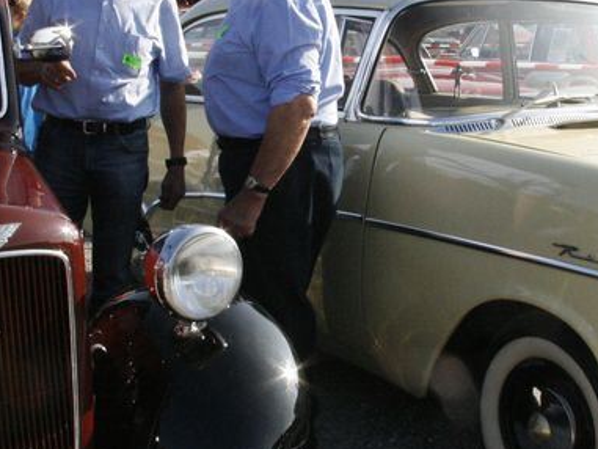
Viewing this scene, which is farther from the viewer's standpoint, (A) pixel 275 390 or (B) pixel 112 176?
(B) pixel 112 176

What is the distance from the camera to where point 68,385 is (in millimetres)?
2571

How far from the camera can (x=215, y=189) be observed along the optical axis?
15.3ft

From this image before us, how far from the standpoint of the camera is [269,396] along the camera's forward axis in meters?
2.74

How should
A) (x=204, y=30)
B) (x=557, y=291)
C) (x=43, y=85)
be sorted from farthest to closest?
(x=204, y=30) > (x=43, y=85) > (x=557, y=291)

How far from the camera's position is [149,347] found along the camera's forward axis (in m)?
2.83

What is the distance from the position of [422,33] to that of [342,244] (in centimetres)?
87

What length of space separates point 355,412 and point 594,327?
1.60 meters

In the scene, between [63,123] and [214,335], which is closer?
[214,335]

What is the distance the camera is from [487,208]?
11.6 ft

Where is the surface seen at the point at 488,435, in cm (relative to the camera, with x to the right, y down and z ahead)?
(64, 71, 362)

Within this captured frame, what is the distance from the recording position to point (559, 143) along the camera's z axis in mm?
3689

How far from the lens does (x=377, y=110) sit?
411 cm

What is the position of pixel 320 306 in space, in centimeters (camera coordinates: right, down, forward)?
(9, 32, 427)

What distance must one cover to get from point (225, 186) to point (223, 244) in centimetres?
120

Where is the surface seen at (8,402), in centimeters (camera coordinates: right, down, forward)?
(-64, 40, 248)

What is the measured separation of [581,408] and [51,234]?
1.71 metres

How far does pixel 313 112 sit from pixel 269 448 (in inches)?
51.4

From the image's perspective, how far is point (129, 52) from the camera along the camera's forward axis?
4.13 metres

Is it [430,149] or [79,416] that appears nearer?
[79,416]

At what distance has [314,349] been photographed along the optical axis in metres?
3.91

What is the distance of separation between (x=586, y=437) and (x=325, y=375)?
182 cm

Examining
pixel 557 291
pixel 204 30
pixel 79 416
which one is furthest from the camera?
pixel 204 30
